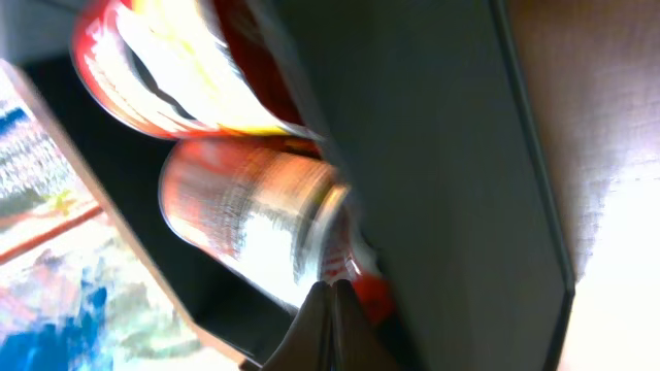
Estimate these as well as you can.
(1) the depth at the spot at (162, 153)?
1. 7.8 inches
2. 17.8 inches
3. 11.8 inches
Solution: 1
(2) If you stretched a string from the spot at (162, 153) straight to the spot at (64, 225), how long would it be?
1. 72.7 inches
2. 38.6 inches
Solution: 2
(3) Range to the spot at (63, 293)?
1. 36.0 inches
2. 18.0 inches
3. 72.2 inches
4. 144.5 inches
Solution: 1
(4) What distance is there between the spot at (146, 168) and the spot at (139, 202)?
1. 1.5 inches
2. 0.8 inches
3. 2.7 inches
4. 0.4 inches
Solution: 2
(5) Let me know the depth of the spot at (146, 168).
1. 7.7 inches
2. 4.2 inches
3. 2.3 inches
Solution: 1
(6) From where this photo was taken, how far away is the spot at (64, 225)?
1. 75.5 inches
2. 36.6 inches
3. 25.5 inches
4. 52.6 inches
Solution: 2
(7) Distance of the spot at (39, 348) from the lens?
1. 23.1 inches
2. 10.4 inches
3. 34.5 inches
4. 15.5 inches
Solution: 3
